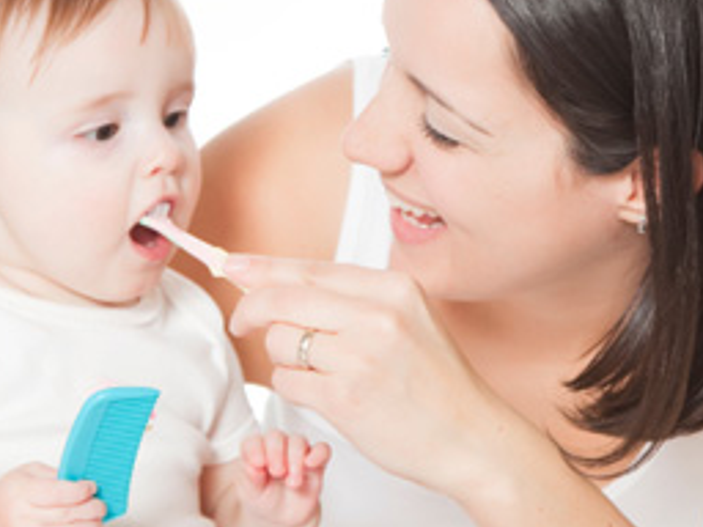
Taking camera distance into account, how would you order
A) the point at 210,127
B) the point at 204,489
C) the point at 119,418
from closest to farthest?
the point at 119,418 < the point at 204,489 < the point at 210,127

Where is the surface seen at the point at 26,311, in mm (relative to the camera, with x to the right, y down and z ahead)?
(-235, 35, 1461)

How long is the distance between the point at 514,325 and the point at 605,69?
1.28 ft

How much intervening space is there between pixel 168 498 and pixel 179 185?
0.23 metres

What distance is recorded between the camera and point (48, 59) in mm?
1408

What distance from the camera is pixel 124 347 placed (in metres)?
1.49

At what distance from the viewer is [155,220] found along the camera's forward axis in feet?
4.79

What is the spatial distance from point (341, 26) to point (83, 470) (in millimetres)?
1807

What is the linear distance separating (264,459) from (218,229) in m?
0.35

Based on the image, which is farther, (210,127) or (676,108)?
(210,127)

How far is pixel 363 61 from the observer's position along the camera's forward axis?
1808 millimetres

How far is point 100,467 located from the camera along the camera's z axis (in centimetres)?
130

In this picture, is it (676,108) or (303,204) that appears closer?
(676,108)

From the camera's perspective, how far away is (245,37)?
9.81 feet

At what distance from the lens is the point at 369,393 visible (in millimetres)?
1321

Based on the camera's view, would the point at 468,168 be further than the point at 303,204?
No

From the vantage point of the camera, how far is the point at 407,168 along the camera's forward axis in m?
1.45

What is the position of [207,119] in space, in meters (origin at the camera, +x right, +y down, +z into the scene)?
(-0.22, -0.22, 3.02)

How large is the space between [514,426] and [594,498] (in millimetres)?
80

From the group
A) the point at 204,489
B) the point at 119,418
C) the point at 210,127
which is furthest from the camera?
the point at 210,127

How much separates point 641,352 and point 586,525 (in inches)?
8.4

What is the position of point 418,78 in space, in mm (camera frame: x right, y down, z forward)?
(48, -132, 1422)

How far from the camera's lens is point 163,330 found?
60.4 inches
